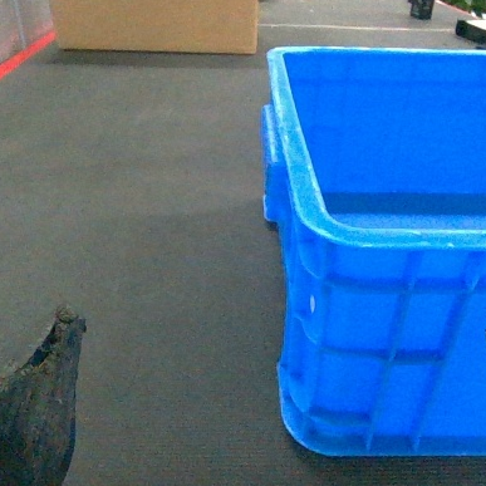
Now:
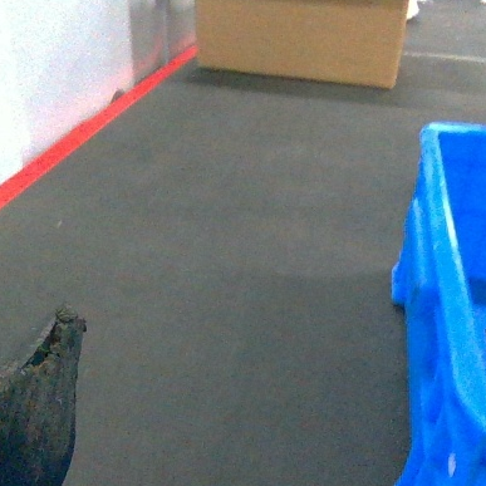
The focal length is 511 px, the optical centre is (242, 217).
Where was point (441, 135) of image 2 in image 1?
[285, 56]
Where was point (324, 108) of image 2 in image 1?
[190, 75]
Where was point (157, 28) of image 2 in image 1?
[7, 9]
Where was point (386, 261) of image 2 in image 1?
[257, 192]
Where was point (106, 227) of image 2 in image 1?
out of view
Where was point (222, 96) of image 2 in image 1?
[86, 71]
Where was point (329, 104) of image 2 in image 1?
[195, 71]
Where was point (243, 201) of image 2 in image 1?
[115, 159]
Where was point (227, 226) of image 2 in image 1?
[101, 182]
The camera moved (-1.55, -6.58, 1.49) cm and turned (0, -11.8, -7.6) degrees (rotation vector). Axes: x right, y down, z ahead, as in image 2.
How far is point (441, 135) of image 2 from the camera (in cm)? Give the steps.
Match in image 1: (285, 56)
Lens distortion: small
Corrected for the turn = (285, 56) rotated by (0, 11.8, 7.6) degrees = (416, 63)
Shift in y = 63 - 135 = -72 px
Pixels from centre = 63 - 217 = -154 px
Depth = (focal length · move down - pixels from centre · move ahead) / shift = (511 · (-6.58) - (-154) · 1.49) / (-72) = (-3362.38 - (-229.46)) / (-72) = -3132.92 / (-72) = 43.5 cm
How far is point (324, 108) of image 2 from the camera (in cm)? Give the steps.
Match in image 1: (190, 75)
Lens distortion: small
Corrected for the turn = (190, 75) rotated by (0, 11.8, 7.6) degrees = (315, 76)
Shift in y = 76 - 108 = -32 px
Pixels from centre = 76 - 217 = -141 px
Depth = (focal length · move down - pixels from centre · move ahead) / shift = (511 · (-6.58) - (-141) · 1.49) / (-32) = (-3362.38 - (-210.09)) / (-32) = -3152.29 / (-32) = 98.5 cm
